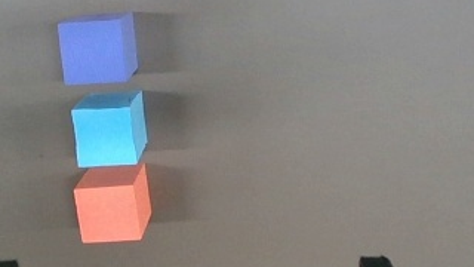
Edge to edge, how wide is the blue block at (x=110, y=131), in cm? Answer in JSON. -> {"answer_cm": 7.5}
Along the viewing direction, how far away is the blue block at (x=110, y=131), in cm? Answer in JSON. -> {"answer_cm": 55.7}
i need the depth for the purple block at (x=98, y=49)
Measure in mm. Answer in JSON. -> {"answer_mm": 543}
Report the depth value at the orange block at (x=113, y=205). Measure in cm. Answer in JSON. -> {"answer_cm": 57.6}
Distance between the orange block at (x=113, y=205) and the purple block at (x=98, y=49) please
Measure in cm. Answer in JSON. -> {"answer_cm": 16.0}
